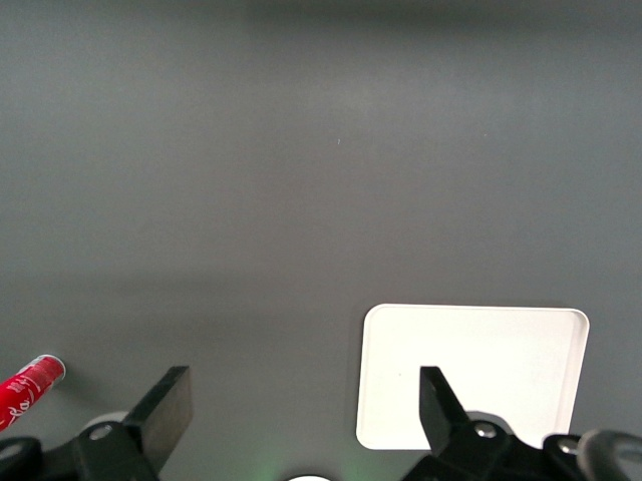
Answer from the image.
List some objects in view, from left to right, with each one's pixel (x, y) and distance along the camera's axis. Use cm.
red soda can: [21, 391], 52.5 cm
white rectangular tray: [522, 366], 64.9 cm

